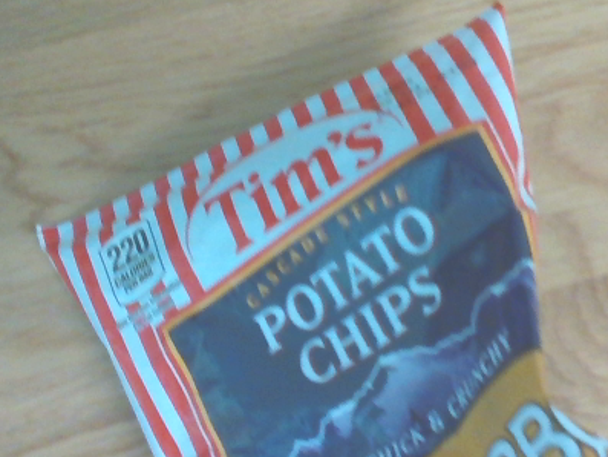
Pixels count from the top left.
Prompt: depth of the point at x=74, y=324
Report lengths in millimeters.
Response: 265 mm

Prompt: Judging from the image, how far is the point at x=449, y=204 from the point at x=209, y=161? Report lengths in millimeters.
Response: 72 mm

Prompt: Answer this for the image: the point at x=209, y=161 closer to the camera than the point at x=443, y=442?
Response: no

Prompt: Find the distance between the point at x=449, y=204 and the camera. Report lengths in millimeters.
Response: 217 mm

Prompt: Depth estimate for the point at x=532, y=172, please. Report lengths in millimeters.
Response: 277 mm

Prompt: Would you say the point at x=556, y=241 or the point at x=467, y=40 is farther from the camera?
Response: the point at x=556, y=241

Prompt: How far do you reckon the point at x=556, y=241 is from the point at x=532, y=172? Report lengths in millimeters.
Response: 22 mm

